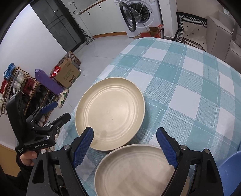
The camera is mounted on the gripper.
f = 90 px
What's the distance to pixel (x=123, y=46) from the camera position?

Maybe 119.3 centimeters.

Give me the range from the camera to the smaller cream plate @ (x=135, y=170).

Close to 15.9 centimeters.

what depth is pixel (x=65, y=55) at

Maybe 110.9 centimeters.

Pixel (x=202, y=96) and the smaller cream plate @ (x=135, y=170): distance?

Best guess: 24.5 centimeters.

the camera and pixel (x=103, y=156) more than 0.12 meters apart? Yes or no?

yes

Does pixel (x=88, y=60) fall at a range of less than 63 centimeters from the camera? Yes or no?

no

